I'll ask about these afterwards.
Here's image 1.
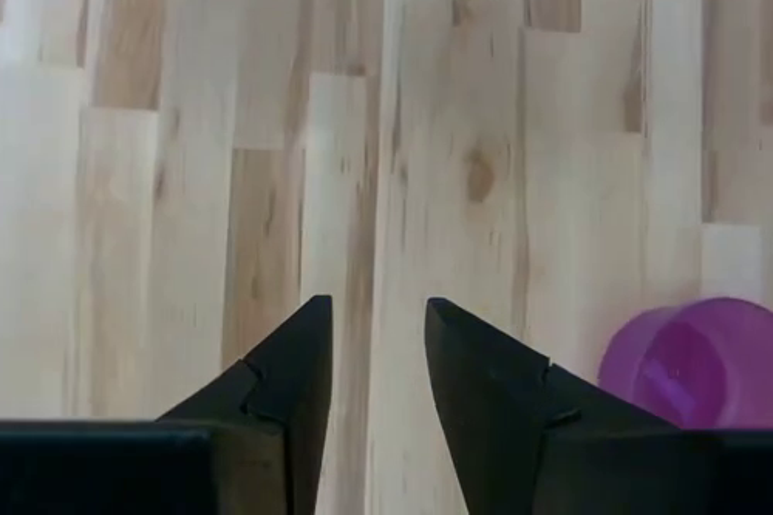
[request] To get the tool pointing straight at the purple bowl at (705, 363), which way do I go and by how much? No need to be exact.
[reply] Just 233 mm to the right and 132 mm down.
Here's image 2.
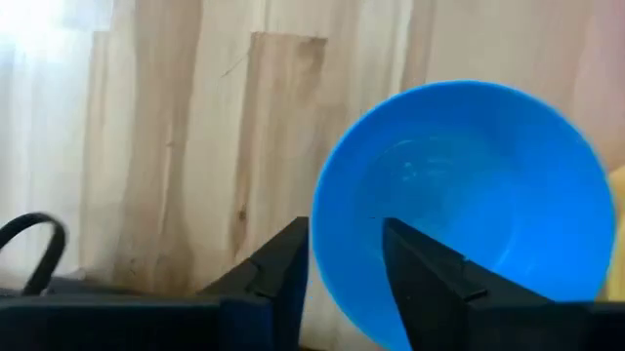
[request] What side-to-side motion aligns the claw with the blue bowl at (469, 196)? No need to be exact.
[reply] Maybe 73 mm to the right.
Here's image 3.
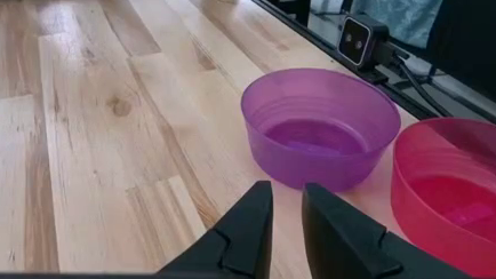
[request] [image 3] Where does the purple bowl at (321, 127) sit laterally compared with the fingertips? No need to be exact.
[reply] It's 49 mm to the right.
